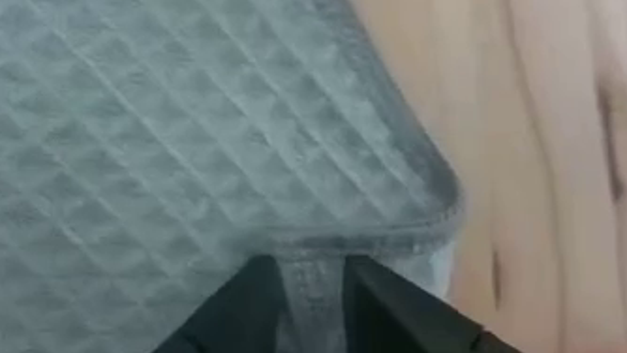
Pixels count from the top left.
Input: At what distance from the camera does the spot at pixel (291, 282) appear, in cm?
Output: The camera is 11.1 cm from the spot at pixel (291, 282).
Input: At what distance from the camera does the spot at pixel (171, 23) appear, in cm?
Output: I'd estimate 11.0 cm.
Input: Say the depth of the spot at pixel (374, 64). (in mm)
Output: Approximately 124 mm.
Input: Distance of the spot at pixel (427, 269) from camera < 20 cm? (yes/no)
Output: Yes.
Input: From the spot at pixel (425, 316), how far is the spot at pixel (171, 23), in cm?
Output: Around 6.8 cm.
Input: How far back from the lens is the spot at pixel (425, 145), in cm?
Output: About 12.5 cm from the camera.
